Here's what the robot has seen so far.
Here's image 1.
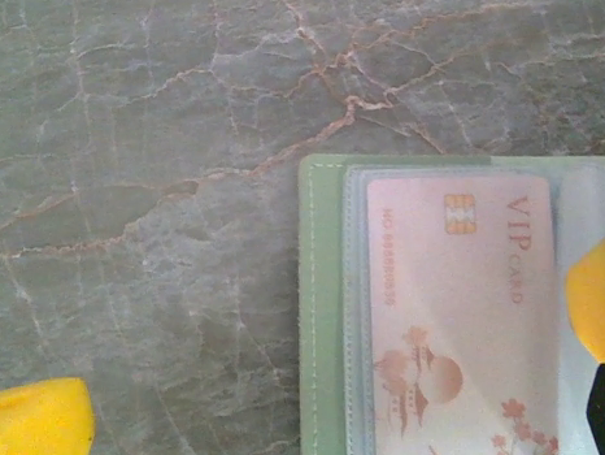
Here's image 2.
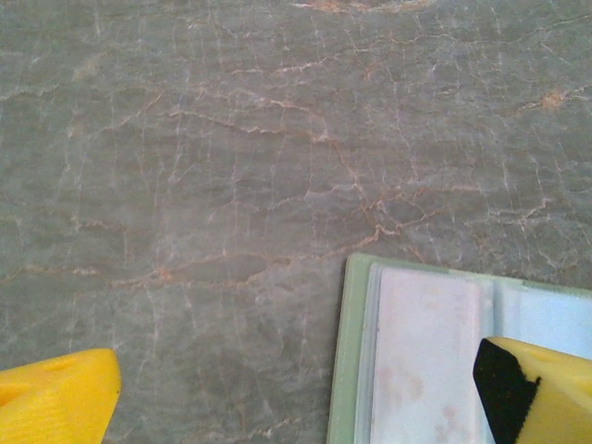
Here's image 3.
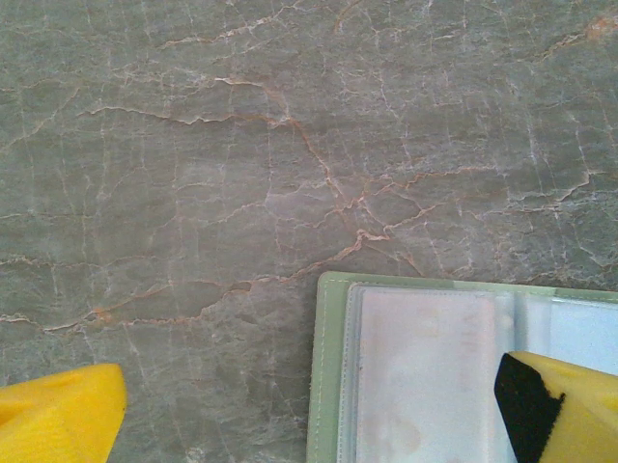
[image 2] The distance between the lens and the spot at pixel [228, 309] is 19.6 cm.
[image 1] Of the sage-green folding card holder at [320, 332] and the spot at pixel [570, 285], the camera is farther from the sage-green folding card holder at [320, 332].
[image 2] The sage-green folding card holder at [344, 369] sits 18.7 cm from the camera.
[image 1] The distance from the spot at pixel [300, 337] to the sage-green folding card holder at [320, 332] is 0.6 cm.
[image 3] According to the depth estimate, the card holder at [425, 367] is 15.4 cm from the camera.
